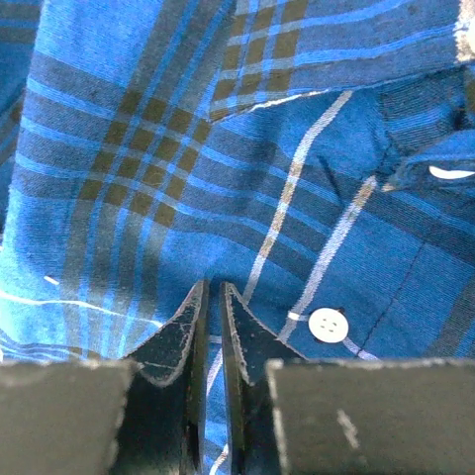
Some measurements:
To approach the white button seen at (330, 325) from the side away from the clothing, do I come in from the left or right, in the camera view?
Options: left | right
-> right
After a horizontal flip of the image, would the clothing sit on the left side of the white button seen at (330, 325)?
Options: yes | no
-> no
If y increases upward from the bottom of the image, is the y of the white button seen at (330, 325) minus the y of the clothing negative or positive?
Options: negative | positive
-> negative
